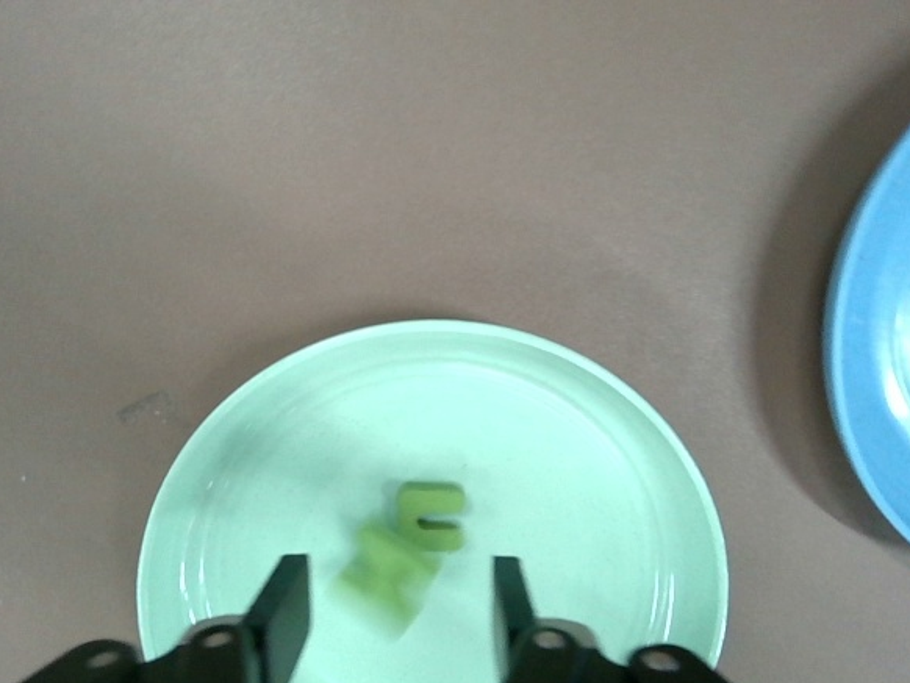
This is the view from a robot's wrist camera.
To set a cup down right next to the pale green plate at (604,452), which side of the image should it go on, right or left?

Right.

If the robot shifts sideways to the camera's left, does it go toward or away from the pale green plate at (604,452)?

Away from.

